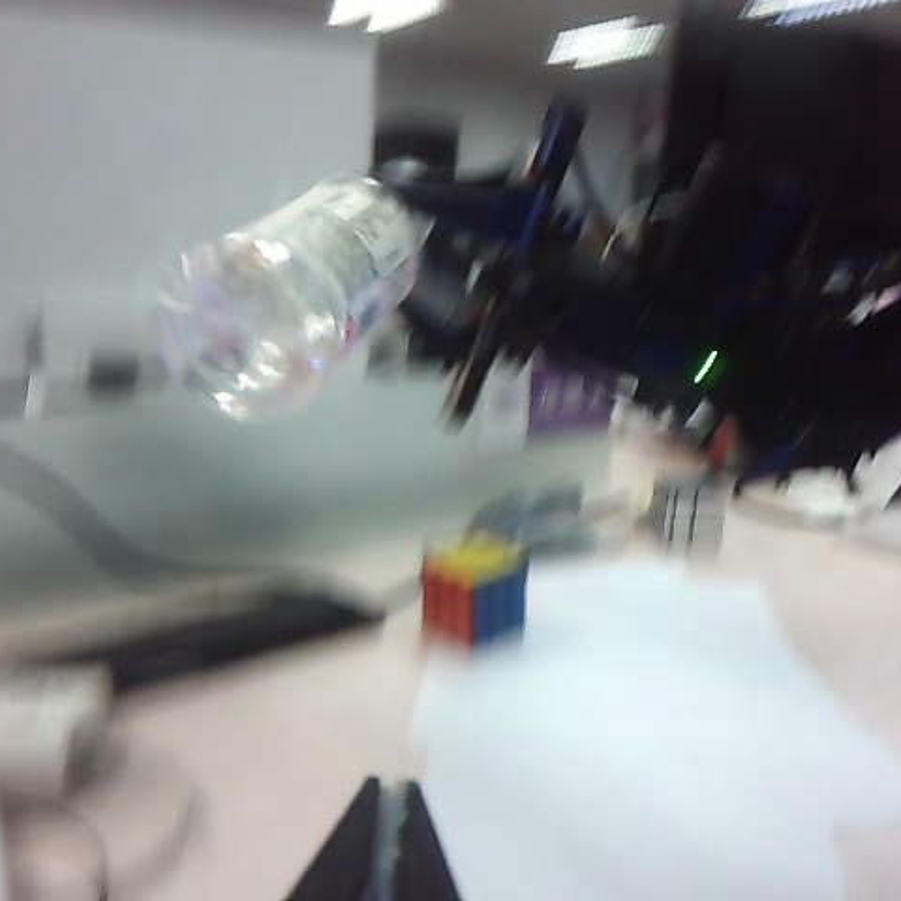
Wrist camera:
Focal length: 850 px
**Question:** In the direction the fingers point, how far is the plastic bottle at (x=273, y=301) ahead of the jaws? In m, please. Round it.
**Answer:** 0.24 m

**Question:** Figure out whether the plastic bottle at (x=273, y=301) lies left or right of the hand.
**Answer:** Left

